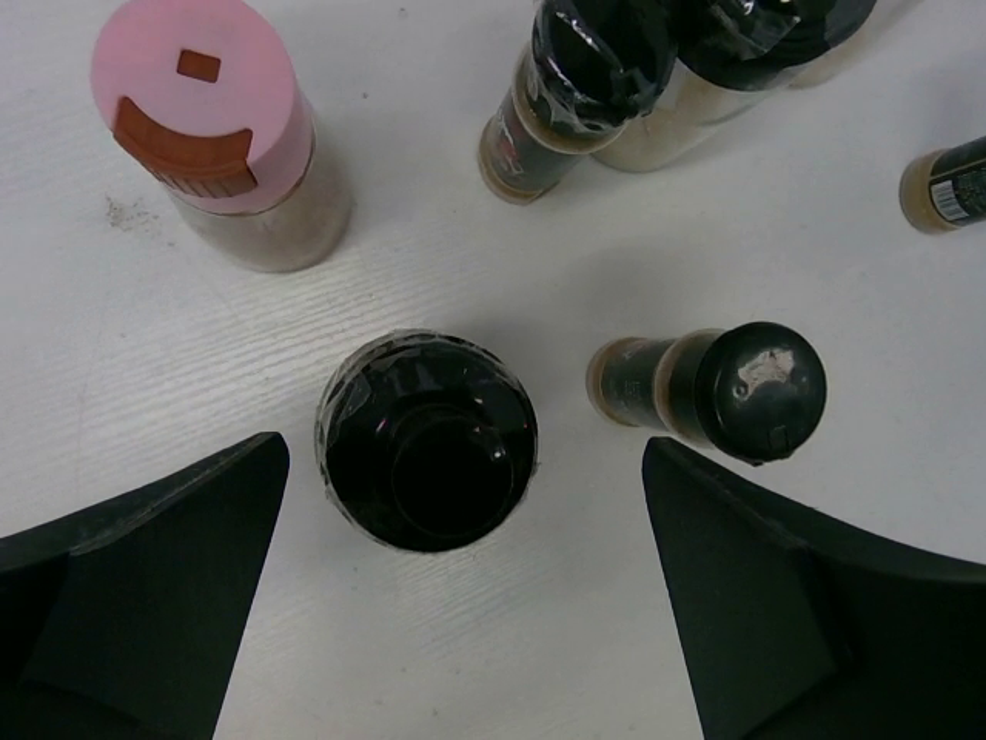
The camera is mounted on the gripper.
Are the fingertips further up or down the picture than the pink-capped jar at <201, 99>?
Down.
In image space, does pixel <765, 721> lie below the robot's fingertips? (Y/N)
Y.
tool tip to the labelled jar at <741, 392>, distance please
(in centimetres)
7.9
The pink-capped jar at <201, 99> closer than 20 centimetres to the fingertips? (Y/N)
Y.
